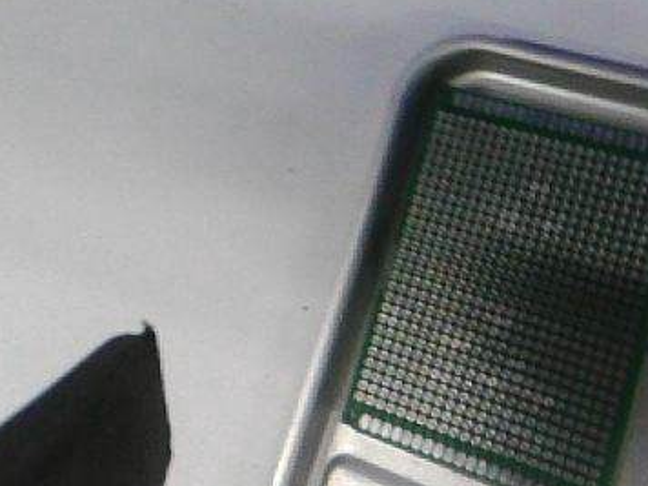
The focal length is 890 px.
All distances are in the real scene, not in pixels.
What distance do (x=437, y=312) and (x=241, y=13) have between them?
0.09 metres

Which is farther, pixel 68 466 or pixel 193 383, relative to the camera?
pixel 193 383

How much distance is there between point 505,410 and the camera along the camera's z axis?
0.639 feet

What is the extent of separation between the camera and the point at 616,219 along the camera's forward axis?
19.0cm

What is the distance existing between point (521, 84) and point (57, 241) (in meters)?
0.13

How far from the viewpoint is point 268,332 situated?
22.1cm

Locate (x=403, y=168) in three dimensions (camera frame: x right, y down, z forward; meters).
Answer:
(0.018, -0.017, 0.207)

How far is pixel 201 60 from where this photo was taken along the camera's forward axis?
0.23 m

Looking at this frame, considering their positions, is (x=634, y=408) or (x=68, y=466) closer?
(x=68, y=466)

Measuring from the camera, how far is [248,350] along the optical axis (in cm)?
22.2

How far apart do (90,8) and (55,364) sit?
0.10 metres

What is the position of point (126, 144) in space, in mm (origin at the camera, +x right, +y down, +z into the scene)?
(-52, -26, 241)

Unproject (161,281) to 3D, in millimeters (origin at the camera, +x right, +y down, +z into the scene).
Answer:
(-40, 9, 233)

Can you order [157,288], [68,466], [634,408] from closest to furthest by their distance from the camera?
[68,466] < [634,408] < [157,288]

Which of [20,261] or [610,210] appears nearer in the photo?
[610,210]

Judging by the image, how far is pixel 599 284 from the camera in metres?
0.19

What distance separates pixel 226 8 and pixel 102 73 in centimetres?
3.9

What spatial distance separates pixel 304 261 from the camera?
219 millimetres

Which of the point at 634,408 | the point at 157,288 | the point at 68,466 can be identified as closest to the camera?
the point at 68,466

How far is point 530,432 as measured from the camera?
19.2 cm

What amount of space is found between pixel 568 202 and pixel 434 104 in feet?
0.13

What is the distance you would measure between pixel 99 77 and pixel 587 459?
0.515ft

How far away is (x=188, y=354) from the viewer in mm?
228
